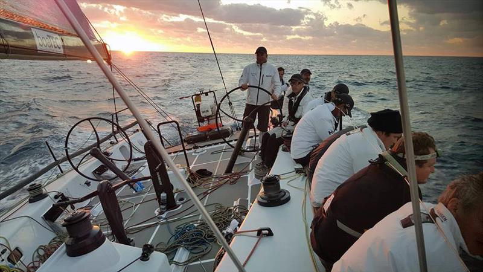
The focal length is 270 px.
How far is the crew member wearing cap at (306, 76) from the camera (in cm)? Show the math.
Opposite edges: (301, 69), (309, 84)
True span ~ 34.9 cm
Span in pixels = sqrt((309 - 301)**2 + (84 - 69)**2) = 17 px
Distance = focal length * true span / span in pixels = 270 * 34.9 / 17 = 554.3 cm
